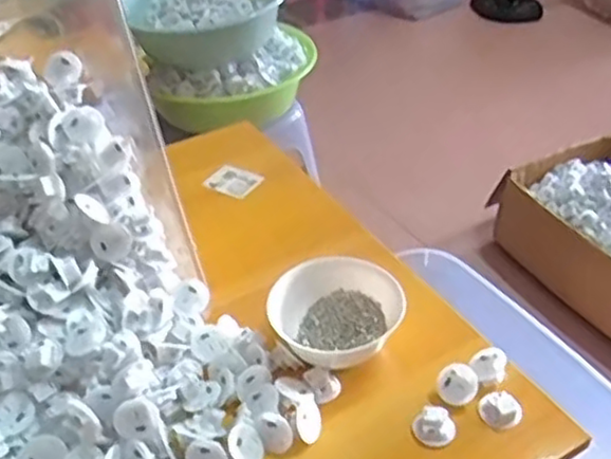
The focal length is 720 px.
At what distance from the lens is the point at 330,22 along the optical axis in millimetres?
2108

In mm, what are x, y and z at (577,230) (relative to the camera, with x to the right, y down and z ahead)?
(466, 1, 1219)

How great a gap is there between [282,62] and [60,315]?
0.74 meters

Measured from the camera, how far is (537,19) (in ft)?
6.70

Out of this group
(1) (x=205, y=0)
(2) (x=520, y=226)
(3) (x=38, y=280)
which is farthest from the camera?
(2) (x=520, y=226)

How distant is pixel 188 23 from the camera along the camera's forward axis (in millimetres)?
1150

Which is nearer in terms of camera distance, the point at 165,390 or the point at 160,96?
the point at 165,390

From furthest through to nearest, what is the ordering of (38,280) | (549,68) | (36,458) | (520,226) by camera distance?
(549,68), (520,226), (38,280), (36,458)

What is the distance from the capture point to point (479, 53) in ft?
6.88

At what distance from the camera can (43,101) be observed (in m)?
0.62

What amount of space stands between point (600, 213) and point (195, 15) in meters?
0.76

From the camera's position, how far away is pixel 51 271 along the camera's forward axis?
23.26 inches

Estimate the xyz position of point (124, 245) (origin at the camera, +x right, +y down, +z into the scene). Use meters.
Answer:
(-0.152, 0.014, 0.611)

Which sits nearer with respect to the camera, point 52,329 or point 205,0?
point 52,329

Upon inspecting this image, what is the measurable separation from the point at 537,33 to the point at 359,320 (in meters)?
1.67

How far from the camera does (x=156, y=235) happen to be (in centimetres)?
63.1

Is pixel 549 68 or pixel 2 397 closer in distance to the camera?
pixel 2 397

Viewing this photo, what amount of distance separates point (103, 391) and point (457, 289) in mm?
624

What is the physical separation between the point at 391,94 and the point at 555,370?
48.66 inches

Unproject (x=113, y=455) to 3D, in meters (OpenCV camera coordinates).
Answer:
(-0.141, 0.166, 0.535)

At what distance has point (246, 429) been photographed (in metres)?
0.56

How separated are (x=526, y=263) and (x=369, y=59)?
3.105ft

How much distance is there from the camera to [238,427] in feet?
1.82
